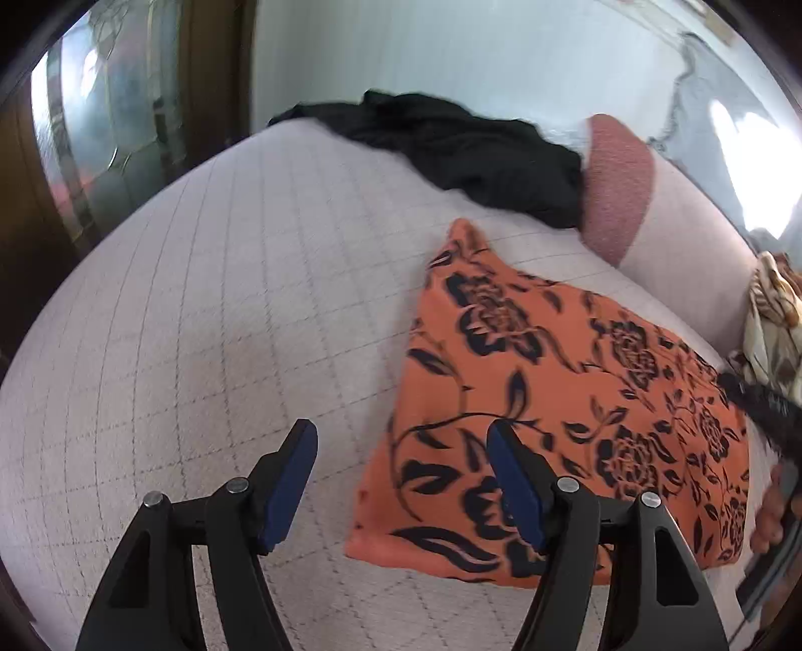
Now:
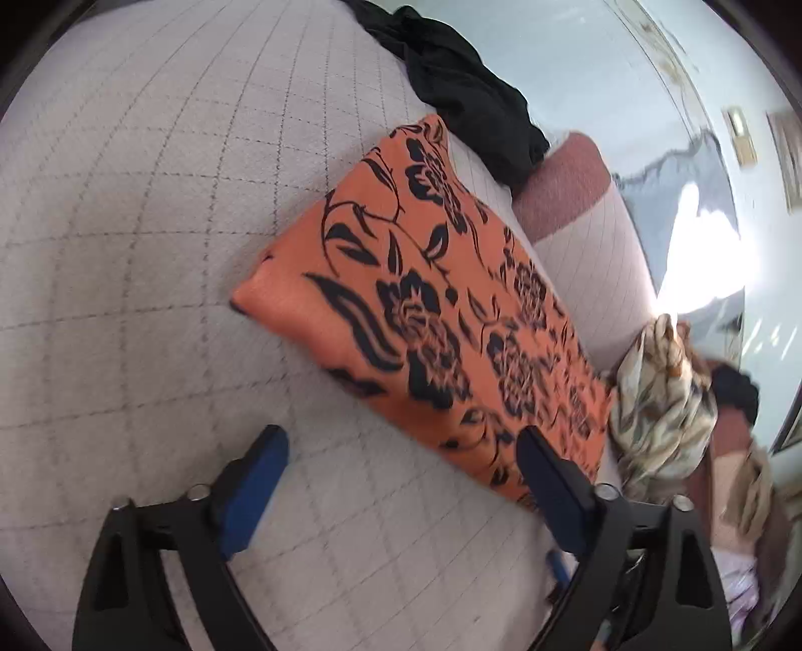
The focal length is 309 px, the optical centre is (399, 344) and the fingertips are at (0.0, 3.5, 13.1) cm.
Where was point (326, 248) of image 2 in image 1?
[403, 496]
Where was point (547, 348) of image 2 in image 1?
[665, 396]
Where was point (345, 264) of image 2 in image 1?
[425, 502]
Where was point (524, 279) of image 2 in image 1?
[620, 338]
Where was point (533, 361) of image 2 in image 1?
[649, 433]
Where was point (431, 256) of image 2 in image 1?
[514, 416]
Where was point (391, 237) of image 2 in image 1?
[464, 433]
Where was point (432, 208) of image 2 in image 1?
[498, 358]
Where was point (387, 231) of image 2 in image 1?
[458, 431]
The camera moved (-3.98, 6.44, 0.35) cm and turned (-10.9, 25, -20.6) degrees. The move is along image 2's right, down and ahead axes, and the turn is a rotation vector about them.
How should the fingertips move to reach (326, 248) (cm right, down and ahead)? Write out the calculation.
Same point in image 1: (403, 496)
Lens distortion: too large to triangulate
Depth: about 11.2 cm
Right of the camera: about -2.8 cm
Down from the camera: about -3.7 cm
Offset = (right, down, depth) - fingertips = (-2.8, -3.7, 11.2) - (0.0, 3.5, 13.1) = (-2.8, -7.2, -1.9) cm
Between the fingers? no
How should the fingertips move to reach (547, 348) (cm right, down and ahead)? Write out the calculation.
Same point in image 1: (665, 396)
Lens distortion: too large to triangulate
Depth: about 29.1 cm
Right of the camera: about 15.2 cm
Down from the camera: about 0.5 cm
Offset = (right, down, depth) - fingertips = (15.2, 0.5, 29.1) - (0.0, 3.5, 13.1) = (15.2, -3.0, 16.0) cm
Between the fingers? no
